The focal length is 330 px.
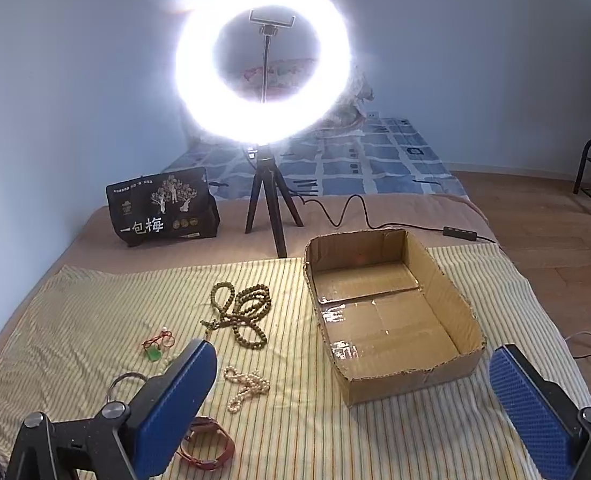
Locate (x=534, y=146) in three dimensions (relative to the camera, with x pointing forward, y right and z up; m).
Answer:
(1.583, 1.444, 0.596)

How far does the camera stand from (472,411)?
29.2 cm

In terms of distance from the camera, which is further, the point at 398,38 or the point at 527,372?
the point at 398,38

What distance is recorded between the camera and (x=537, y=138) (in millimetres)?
1552

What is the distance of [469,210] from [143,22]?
1175 mm

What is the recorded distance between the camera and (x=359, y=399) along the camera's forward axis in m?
0.311

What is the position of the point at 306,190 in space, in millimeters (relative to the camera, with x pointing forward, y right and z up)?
(856, 27, 128)

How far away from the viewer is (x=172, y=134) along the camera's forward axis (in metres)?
1.217

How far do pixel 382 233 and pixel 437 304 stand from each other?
0.147 meters

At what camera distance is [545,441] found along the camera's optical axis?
2.09 inches

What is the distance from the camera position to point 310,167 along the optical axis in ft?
3.359

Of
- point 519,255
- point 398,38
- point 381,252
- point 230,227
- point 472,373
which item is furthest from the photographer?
point 398,38

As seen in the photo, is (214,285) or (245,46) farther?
(245,46)

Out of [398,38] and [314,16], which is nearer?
[314,16]

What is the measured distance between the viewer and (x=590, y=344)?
63.3cm

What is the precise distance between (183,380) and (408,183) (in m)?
0.859

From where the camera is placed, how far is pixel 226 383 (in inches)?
14.56

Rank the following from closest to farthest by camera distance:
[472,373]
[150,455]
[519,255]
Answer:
[150,455], [472,373], [519,255]

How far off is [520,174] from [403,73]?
0.988 meters

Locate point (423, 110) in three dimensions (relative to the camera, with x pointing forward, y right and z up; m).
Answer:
(1.635, 0.686, 0.725)

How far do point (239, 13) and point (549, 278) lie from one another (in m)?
1.197

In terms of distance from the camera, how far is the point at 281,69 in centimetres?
118.5

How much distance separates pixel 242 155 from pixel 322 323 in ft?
3.071
